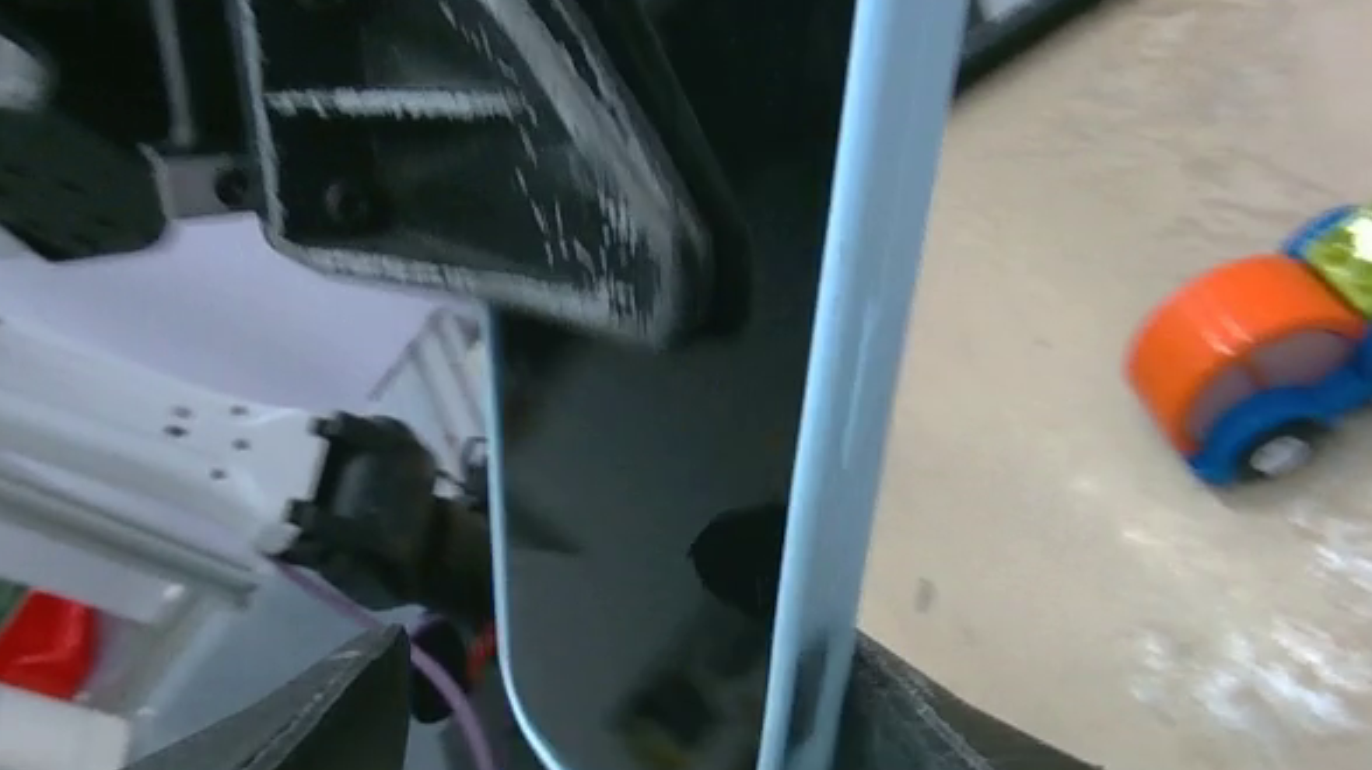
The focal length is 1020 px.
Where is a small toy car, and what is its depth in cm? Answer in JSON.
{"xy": [1321, 325], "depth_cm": 29.8}
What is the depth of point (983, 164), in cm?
47.4
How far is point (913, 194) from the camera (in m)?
0.091
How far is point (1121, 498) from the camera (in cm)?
36.7
